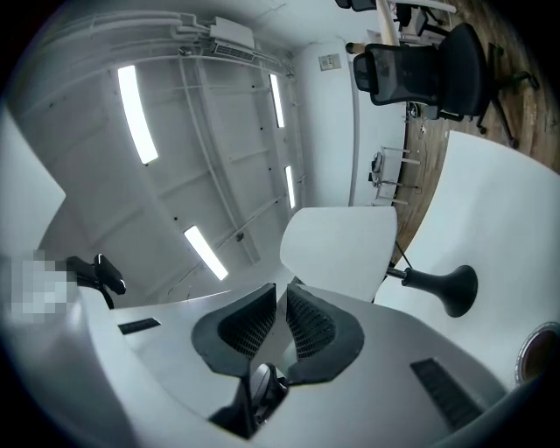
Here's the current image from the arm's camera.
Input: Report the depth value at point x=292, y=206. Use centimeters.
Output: 369.4cm or so.
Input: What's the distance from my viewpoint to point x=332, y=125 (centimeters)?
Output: Point x=332, y=125 sits about 299.0cm away.
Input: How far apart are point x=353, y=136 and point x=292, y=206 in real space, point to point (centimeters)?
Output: Close to 253.1cm.
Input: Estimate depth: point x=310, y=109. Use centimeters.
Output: Its depth is about 298.8cm.
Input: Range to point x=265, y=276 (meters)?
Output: I'd say 3.463m.
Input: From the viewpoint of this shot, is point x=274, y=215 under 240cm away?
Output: No.
